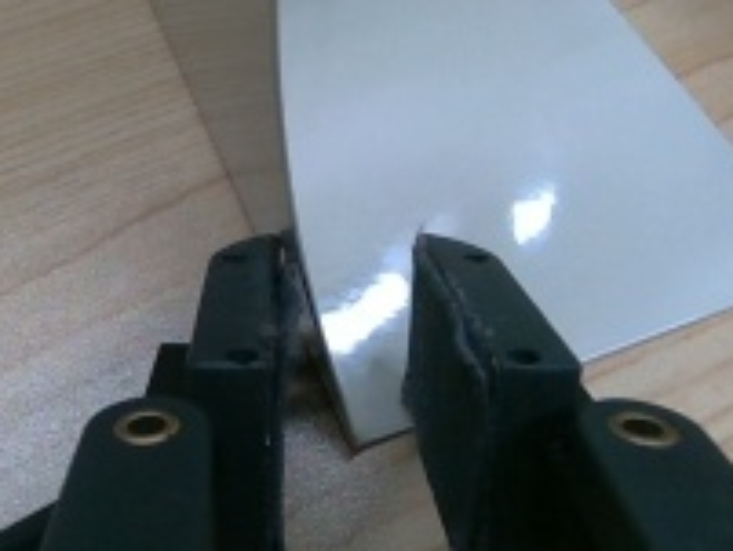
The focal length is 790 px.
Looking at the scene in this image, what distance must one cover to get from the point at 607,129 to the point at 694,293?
34mm

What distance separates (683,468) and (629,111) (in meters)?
0.098

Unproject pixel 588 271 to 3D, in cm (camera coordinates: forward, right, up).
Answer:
(12.9, 3.4, 0.1)

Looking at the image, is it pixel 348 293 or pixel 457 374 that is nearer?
pixel 457 374

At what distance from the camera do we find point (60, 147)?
126mm

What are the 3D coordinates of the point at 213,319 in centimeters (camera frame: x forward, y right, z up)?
(7.8, -1.5, -0.4)

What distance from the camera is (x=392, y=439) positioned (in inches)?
4.33

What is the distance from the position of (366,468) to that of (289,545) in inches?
0.56

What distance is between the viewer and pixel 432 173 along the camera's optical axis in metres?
0.135

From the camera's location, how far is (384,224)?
0.419 ft

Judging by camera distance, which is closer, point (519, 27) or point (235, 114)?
point (235, 114)

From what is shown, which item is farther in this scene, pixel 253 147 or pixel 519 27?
pixel 519 27

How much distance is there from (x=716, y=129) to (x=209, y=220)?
3.63 inches

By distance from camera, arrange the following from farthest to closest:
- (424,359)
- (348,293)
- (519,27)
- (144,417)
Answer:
(519,27) > (348,293) > (424,359) > (144,417)

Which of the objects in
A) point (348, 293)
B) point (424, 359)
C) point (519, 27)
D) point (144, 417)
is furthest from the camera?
point (519, 27)

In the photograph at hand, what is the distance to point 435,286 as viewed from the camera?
0.284ft

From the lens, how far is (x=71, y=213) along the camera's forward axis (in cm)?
12.0

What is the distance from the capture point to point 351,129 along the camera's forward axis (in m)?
0.137

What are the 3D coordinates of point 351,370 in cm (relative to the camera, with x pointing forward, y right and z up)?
(11.3, -0.2, -1.3)

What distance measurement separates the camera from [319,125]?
13.6 cm

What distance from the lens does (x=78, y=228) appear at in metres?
0.119

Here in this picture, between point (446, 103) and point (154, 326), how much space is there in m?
0.066
